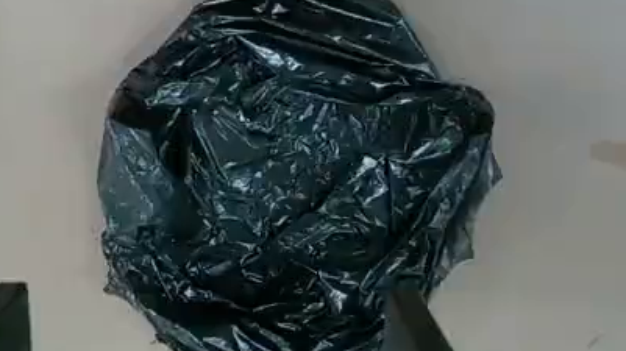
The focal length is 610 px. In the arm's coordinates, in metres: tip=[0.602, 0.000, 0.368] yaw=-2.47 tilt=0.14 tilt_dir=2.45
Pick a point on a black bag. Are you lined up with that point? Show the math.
Black bag: pixel (294, 167)
Where the gripper would land: (226, 52)
Offset right in the image ≈ 0.057 m
Offset up in the image ≈ -0.109 m
Image right, in the arm's axes = (cos(yaw), sin(yaw)) = (cos(-2.47), sin(-2.47)) = (-0.783, -0.622)
Image up, in the arm's axes = (-sin(yaw), cos(yaw)) = (0.622, -0.783)
Move = offset right * image right + offset up * image up = 0.057 * (-0.783, -0.622) + (-0.109) * (0.622, -0.783) = (-0.112, 0.050) m
Target = tip + move = (0.602, 0.000) + (-0.112, 0.050) = (0.490, 0.050) m
Length of the move = sqrt((-0.112)^2 + 0.050^2) = 0.123 m
Lined up (within 0.02 m)? 0.123 >= 0.02, so no
